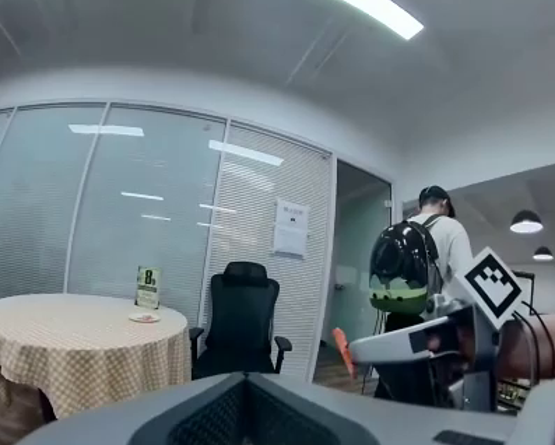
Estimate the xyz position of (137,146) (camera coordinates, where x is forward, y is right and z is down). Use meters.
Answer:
(1.535, -1.118, -0.693)

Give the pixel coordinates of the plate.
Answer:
(143, 318)

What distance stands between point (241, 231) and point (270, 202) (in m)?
0.381

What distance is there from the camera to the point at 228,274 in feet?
4.784

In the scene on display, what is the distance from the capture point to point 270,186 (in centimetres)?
192.7

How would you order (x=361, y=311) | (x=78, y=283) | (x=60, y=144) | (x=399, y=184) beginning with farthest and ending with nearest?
(x=399, y=184) > (x=361, y=311) > (x=60, y=144) > (x=78, y=283)

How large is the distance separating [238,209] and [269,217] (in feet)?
0.910

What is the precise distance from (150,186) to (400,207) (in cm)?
276.3

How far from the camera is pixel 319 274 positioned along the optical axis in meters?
1.945

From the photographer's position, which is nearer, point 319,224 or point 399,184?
point 319,224

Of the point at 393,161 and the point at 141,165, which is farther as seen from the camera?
the point at 393,161

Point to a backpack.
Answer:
(424, 258)

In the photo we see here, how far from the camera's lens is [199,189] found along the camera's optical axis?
1.662 meters

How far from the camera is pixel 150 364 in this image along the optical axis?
52.7 centimetres

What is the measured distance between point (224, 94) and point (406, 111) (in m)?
2.501

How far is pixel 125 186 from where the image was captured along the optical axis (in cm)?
142.7

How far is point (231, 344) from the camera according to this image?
1297 mm

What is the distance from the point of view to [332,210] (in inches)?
83.46

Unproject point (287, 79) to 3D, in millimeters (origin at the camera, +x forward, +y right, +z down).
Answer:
(2296, 155, -1622)
